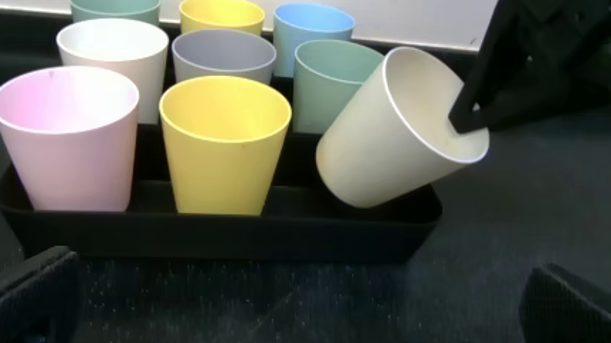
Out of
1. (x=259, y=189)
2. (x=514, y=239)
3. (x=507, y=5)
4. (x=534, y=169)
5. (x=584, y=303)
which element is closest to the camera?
(x=584, y=303)

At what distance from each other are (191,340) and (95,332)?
0.164 ft

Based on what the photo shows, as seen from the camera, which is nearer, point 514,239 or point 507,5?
point 507,5

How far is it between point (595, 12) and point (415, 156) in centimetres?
10.2

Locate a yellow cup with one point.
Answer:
(223, 142)

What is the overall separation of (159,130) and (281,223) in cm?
11.5

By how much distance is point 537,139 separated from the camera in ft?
1.63

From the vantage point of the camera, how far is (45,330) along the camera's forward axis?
3.60 inches

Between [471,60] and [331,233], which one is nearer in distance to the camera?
[331,233]

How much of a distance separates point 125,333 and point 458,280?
208 millimetres

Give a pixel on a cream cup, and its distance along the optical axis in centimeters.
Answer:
(387, 135), 25.2 centimeters

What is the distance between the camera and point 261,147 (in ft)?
0.84

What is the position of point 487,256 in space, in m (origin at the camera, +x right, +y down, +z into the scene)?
(0.127, 0.059, 0.336)

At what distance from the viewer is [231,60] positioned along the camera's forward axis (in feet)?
1.22

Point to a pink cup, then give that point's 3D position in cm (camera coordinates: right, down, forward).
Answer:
(65,135), at (-12.2, -1.9, 22.8)

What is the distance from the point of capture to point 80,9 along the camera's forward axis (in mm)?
370

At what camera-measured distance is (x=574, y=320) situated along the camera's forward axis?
76 millimetres

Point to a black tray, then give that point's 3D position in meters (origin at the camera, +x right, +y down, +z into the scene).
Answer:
(216, 235), at (-0.053, 0.037, 0.276)

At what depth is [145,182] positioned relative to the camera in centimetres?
33.6

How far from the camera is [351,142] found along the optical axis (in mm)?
274

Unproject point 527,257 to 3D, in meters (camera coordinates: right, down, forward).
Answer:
(0.155, 0.060, 0.339)
